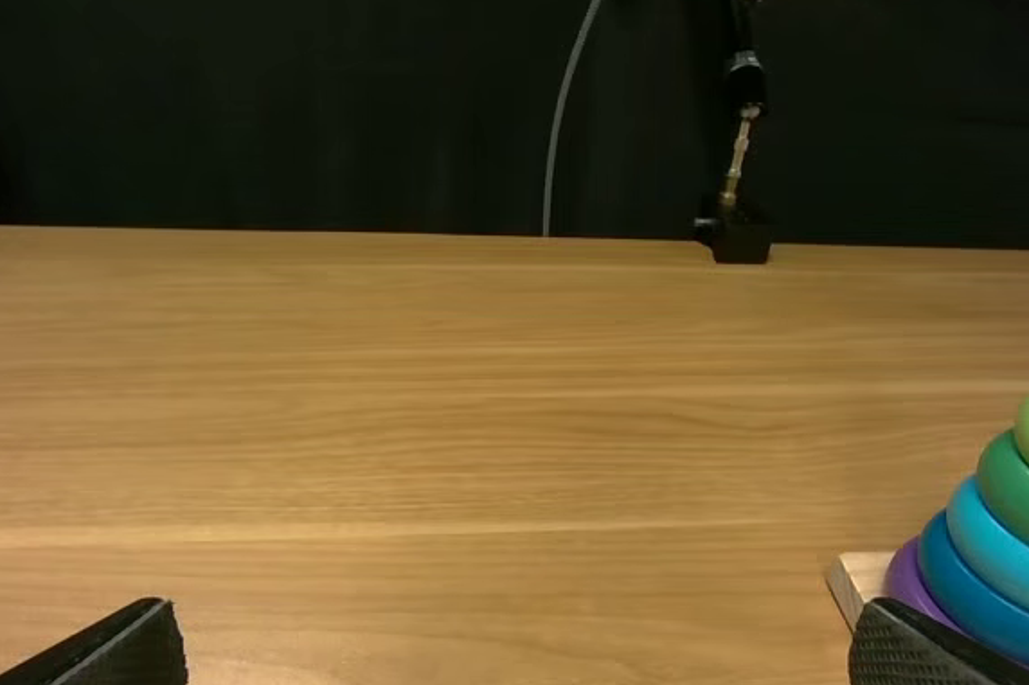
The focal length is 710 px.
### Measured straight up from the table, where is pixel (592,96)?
10.2 cm

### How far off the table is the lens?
22.7 cm

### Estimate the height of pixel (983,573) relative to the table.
6.5 cm

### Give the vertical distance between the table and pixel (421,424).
0.0 cm

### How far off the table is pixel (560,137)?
6.6 cm

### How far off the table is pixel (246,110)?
8.0 cm

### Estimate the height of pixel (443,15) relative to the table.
16.0 cm

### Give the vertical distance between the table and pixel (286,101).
8.8 cm

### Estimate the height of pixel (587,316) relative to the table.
0.0 cm

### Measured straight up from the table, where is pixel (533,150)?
5.3 cm

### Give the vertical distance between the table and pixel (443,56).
12.9 cm

